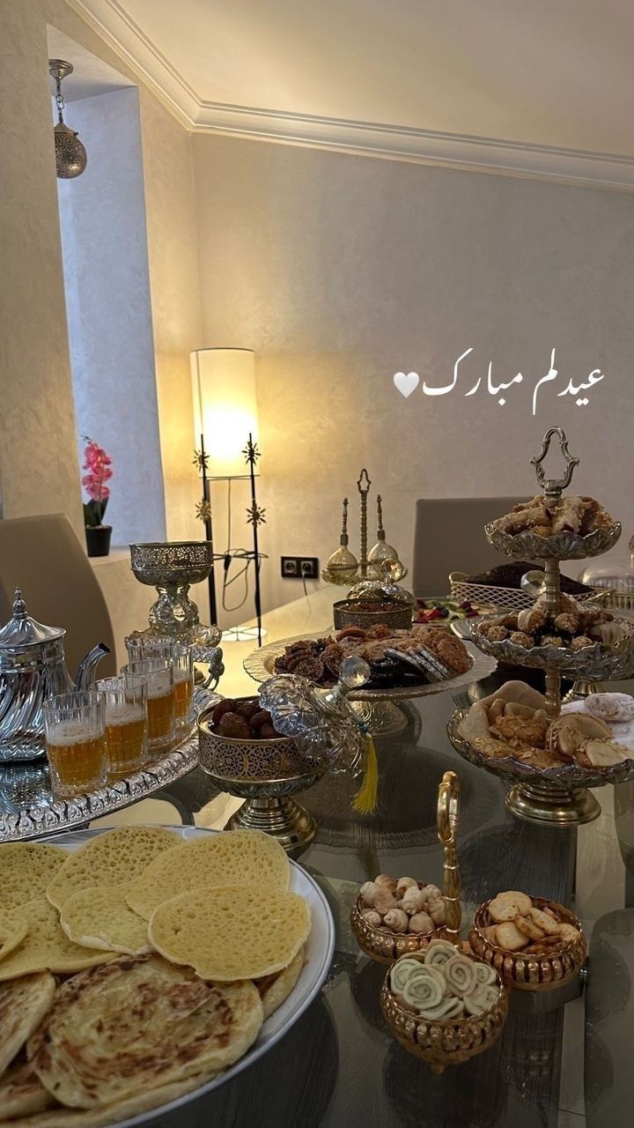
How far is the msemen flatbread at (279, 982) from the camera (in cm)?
59.5
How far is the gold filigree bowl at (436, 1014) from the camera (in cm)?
56.5
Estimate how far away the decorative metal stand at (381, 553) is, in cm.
223.8
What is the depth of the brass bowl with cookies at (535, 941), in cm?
68.0
